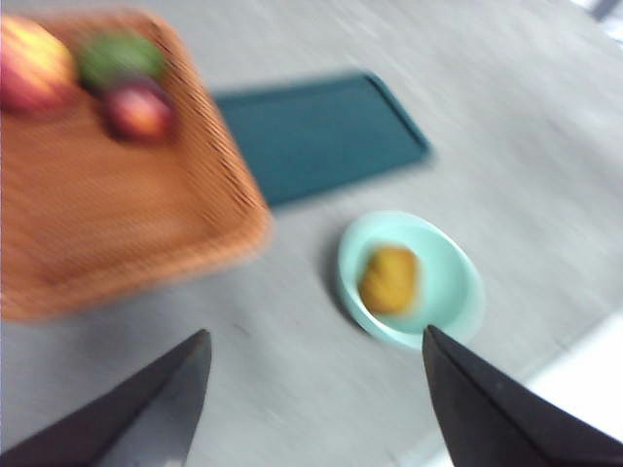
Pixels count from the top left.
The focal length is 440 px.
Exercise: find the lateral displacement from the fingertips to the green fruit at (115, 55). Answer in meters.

0.18 m left.

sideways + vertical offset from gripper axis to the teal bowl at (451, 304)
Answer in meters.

Move 0.12 m right and 0.12 m down.

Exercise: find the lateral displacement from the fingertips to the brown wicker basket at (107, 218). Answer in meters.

0.17 m left.

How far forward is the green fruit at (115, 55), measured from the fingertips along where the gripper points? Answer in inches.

Something like 13 in.

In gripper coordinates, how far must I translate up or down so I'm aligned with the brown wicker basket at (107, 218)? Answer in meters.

You'd move 0.04 m down.

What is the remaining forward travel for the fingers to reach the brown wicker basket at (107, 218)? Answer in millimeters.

Around 242 mm to go.

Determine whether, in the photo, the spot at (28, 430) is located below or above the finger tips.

In the photo, the spot at (28, 430) is below the finger tips.

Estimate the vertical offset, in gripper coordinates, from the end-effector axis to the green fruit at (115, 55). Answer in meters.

The gripper should go 0.08 m up.

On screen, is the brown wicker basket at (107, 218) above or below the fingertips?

The brown wicker basket at (107, 218) appears above the fingertips in the shot.

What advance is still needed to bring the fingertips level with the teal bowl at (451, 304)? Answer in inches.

Close to 9 in.

